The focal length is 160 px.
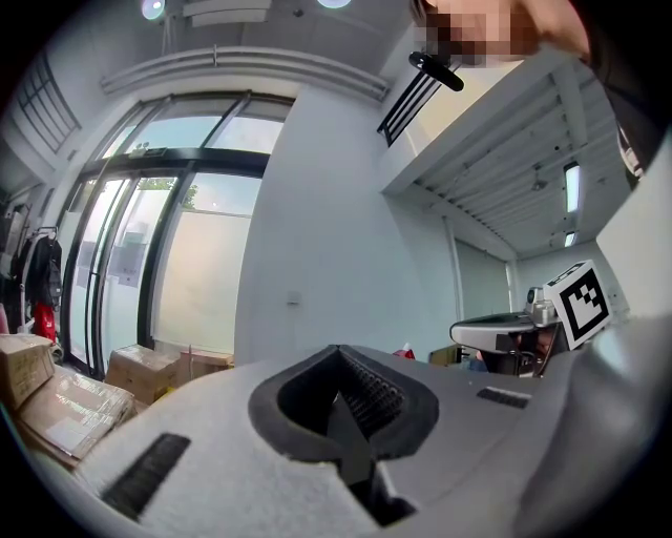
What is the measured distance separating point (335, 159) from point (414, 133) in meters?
0.804

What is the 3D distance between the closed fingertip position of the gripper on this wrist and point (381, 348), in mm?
1292

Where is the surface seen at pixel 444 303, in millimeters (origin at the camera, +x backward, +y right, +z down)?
(-1592, 1254, 425)

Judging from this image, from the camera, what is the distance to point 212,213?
1.259 m

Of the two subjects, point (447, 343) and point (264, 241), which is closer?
point (264, 241)

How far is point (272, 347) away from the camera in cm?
91.8

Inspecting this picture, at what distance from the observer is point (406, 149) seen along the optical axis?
3.924ft

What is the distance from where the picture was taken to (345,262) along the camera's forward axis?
1249 mm

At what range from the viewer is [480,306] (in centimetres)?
216.8

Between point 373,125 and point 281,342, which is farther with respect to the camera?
point 373,125

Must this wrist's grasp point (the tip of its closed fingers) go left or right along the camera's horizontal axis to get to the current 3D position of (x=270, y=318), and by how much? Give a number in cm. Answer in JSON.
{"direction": "left", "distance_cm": 43.8}

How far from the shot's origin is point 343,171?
1.454m

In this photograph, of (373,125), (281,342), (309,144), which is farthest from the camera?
(373,125)

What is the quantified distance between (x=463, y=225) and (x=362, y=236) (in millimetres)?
2017

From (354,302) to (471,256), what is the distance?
107.31 inches

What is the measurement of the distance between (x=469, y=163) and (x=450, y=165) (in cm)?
22.3

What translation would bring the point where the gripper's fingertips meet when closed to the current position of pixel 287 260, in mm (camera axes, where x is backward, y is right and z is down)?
(-977, -354, -99)

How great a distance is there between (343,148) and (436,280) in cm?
182.2

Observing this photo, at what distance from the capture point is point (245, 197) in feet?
4.628

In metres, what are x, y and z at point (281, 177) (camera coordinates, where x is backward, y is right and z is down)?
(-1.204, -0.462, -0.765)

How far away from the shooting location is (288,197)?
3.900ft

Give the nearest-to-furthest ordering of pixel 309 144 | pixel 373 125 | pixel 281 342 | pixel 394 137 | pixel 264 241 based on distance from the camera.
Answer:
pixel 281 342 → pixel 264 241 → pixel 309 144 → pixel 394 137 → pixel 373 125

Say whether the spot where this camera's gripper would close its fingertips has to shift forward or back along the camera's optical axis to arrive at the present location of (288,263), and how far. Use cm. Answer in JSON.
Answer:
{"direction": "forward", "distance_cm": 97.6}

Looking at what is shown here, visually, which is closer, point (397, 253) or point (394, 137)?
point (397, 253)

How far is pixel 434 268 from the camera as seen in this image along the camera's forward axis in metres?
1.640

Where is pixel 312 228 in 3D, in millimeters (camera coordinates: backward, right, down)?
(-1205, -185, -297)

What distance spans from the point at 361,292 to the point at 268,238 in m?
0.821
